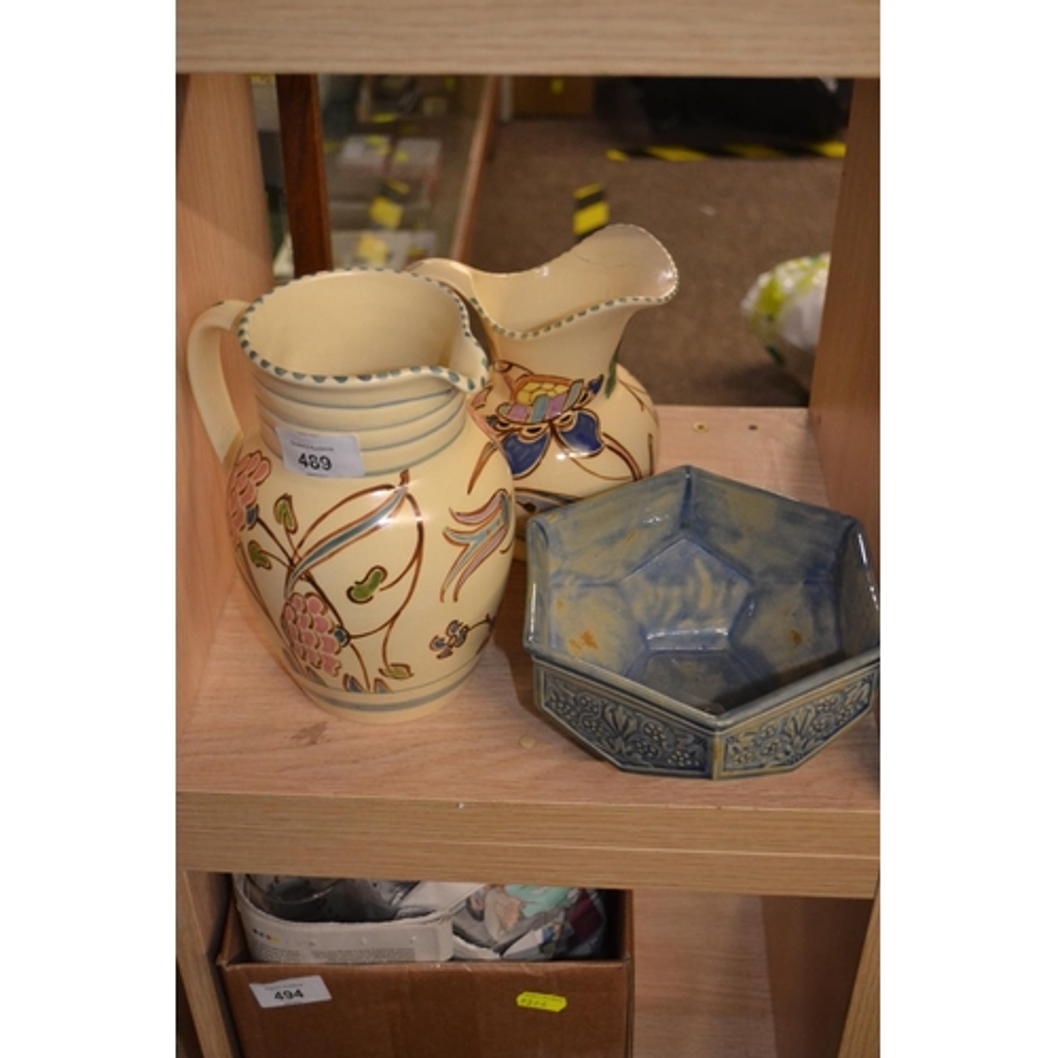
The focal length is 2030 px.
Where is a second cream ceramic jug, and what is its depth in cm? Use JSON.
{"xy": [566, 365], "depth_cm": 104.4}
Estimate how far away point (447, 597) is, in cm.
96.9
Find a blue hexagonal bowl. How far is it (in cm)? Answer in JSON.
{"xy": [701, 627], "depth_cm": 107.3}
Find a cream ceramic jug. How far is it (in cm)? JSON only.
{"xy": [360, 485], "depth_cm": 94.6}
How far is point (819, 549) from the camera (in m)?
1.052
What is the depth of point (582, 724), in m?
0.975
